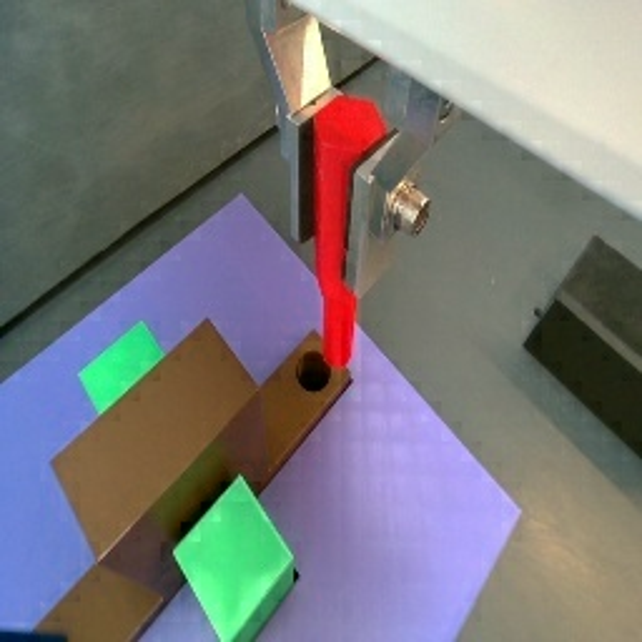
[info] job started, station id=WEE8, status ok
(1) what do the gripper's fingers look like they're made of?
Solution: some kind of metal
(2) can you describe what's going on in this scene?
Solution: a metal gripper is holding a red peg-like piece just above a brown block with a round hole in it. the brown block sits on a flat purple-blue board along with a couple of bright green blocks. around it there's a plain grey surface, with a dark block off to the right.
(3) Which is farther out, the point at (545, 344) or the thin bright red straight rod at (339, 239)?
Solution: Looks like the point at (545, 344).
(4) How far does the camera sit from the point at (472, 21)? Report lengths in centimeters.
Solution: 6.5cm or so.
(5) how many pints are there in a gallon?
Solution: there are 8 pints in a gallon.
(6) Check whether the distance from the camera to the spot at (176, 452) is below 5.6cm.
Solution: no
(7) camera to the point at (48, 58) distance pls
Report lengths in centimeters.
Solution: Maybe 28.4cm.
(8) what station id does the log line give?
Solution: WEE8
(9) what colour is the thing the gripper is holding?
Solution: it's bright red.
